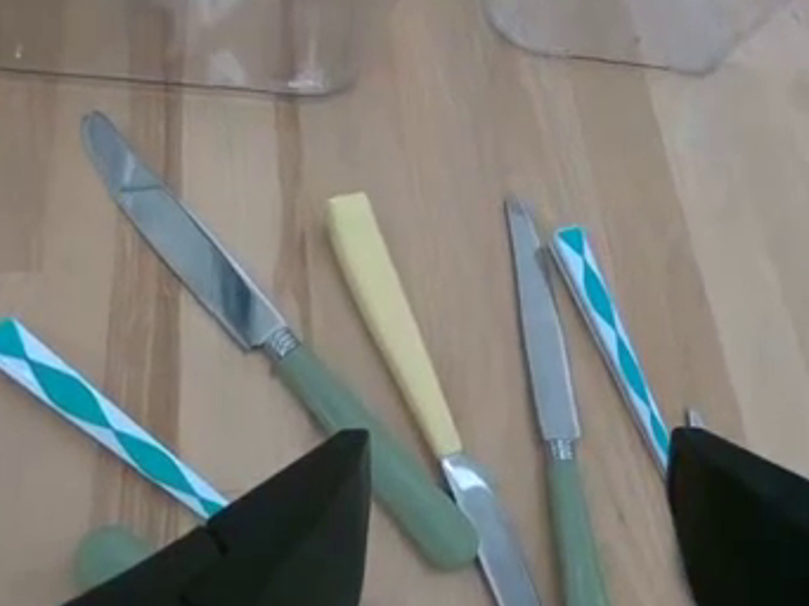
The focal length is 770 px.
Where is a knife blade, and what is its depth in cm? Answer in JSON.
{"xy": [180, 237], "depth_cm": 28.3}
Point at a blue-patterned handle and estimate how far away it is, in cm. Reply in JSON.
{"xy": [573, 249], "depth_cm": 32.8}
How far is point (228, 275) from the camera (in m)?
0.281
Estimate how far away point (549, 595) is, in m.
0.274
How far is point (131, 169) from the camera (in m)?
0.289
